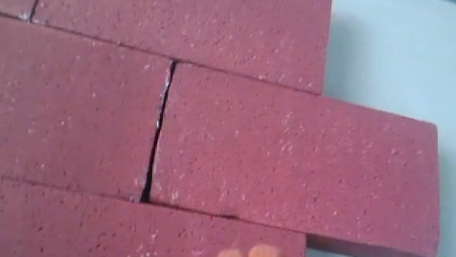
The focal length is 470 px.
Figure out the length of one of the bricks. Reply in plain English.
The estimated length of one of the bricks is 23.4 cm.
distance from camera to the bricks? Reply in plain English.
The bricks sit 37.4 cm from the camera.
